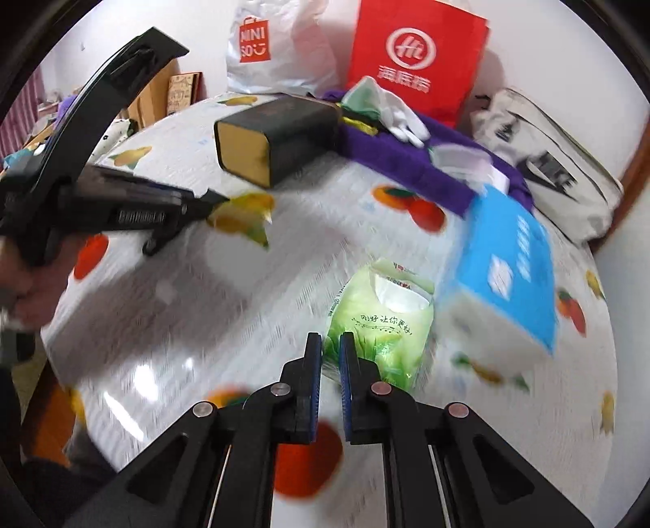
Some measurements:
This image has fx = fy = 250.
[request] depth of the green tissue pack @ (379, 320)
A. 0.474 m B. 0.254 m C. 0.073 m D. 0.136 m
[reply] D. 0.136 m
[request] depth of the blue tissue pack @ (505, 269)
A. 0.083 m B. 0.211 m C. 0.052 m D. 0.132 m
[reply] D. 0.132 m
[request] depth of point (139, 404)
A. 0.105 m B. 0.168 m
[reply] A. 0.105 m
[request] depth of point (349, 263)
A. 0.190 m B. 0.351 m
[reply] A. 0.190 m
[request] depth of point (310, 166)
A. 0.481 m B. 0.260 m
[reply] B. 0.260 m
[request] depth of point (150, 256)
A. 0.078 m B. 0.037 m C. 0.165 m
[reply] C. 0.165 m
